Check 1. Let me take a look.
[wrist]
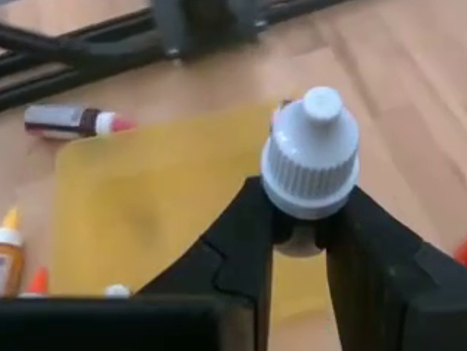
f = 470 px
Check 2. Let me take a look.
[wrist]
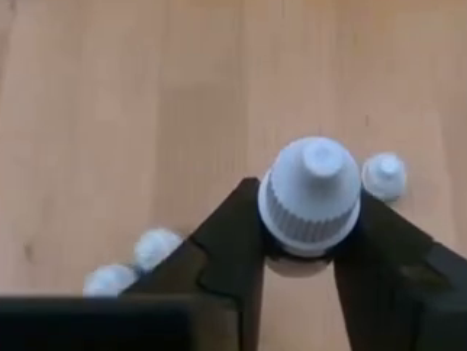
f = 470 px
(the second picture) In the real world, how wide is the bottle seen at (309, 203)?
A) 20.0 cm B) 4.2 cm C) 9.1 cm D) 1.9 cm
D) 1.9 cm
